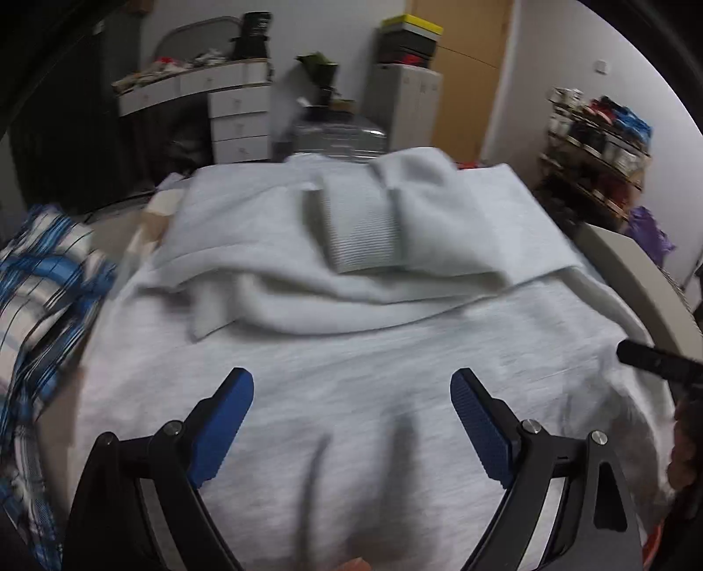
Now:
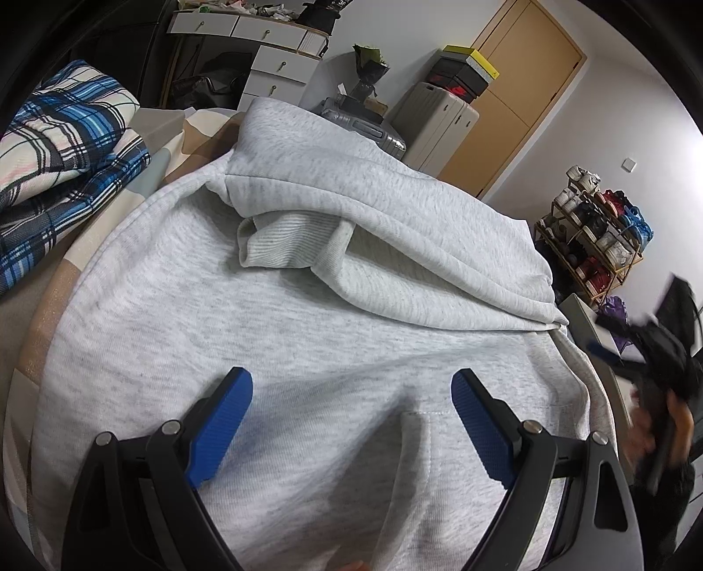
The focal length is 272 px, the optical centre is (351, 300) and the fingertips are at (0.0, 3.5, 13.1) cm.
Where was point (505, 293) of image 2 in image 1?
[486, 257]
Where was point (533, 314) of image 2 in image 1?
[531, 268]
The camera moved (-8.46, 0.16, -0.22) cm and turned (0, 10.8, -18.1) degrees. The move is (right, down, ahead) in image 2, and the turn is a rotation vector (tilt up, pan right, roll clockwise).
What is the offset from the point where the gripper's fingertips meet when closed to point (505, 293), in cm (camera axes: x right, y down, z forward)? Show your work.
In image 1: (486, 257)
Lens distortion: too large to triangulate
Estimated depth ≈ 25.2 cm
Right of the camera ≈ 16.2 cm
Down from the camera ≈ -0.7 cm
Offset = (right, down, depth) - fingertips = (16.2, -0.7, 25.2) - (0.0, 3.5, 13.1) = (16.2, -4.2, 12.1) cm
Is that point where the fingertips would close? no
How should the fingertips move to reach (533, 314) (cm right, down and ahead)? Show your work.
In image 1: (531, 268)
Lens distortion: too large to triangulate
Estimated depth ≈ 27.6 cm
Right of the camera ≈ 22.1 cm
Down from the camera ≈ 1.8 cm
Offset = (right, down, depth) - fingertips = (22.1, 1.8, 27.6) - (0.0, 3.5, 13.1) = (22.1, -1.7, 14.5) cm
Is that point where the fingertips would close? no
